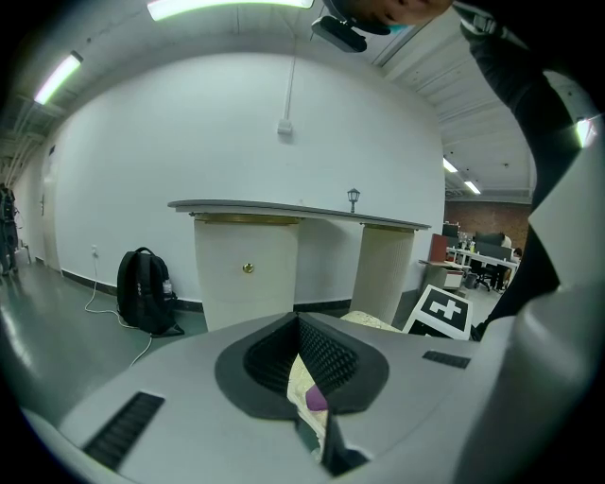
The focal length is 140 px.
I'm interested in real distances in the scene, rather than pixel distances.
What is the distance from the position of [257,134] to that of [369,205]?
36.98 inches

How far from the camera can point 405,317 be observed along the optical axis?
1306 millimetres

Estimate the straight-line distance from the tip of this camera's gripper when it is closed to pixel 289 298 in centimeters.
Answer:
44.3

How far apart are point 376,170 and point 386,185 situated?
0.491ft

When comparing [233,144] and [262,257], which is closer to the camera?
[262,257]

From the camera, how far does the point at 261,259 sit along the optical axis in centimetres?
38.1

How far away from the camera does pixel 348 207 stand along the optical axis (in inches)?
38.74

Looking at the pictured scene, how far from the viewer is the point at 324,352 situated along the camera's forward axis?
0.238 ft

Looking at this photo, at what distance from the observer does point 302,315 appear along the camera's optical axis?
0.101 metres

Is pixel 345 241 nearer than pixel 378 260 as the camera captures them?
No

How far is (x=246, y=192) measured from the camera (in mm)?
832

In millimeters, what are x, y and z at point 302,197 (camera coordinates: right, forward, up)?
(18, 907, 290)

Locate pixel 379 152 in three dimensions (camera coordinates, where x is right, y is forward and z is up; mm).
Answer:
(655, 962, 725)

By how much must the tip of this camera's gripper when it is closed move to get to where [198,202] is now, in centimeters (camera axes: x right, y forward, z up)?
(-22.2, 15.2, 13.6)

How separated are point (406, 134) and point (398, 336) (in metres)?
1.725

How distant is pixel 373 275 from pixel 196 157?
4.167ft

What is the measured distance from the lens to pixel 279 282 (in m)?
0.435

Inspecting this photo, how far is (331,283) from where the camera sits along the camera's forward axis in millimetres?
1052

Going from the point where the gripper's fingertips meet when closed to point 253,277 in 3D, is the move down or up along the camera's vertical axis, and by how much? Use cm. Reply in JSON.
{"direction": "down", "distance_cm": 4.6}

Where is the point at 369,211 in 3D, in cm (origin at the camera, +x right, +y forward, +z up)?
(54.1, 102.5, 23.3)

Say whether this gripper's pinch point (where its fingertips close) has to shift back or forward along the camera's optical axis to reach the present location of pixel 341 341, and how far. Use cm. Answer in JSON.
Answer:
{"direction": "back", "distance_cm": 4.5}

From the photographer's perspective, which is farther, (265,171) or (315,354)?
(265,171)

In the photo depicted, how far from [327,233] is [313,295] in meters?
0.476

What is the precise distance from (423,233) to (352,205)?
1050mm

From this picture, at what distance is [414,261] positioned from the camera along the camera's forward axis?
4.077ft

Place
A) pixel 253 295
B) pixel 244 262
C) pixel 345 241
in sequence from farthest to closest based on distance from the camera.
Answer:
pixel 345 241, pixel 253 295, pixel 244 262

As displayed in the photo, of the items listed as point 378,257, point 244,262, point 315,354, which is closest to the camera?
point 315,354
